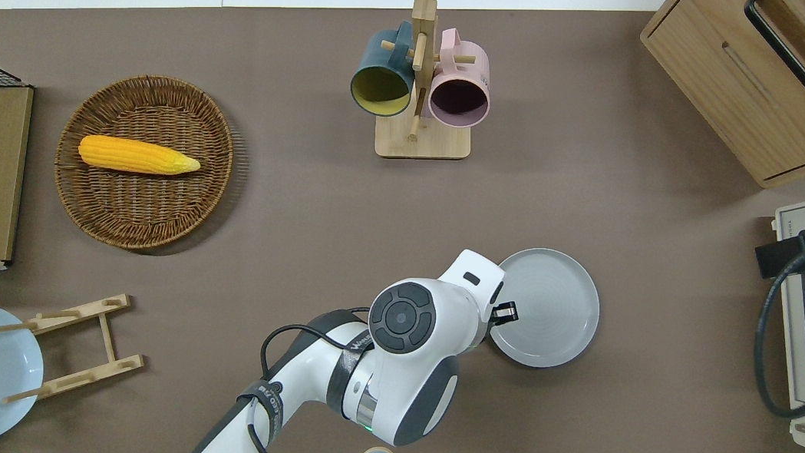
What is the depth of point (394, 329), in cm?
51.3
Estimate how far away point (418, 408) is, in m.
0.533
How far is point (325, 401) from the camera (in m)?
0.577
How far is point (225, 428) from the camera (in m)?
0.474
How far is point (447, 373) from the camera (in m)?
0.548
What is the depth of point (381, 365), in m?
0.524
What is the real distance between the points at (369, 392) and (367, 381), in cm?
1.2
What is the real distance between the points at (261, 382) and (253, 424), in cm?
4.9
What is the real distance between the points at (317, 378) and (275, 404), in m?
0.060
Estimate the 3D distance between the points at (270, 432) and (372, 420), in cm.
9.9
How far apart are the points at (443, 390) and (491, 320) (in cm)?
17.9
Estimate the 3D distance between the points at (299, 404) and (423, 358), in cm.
15.3
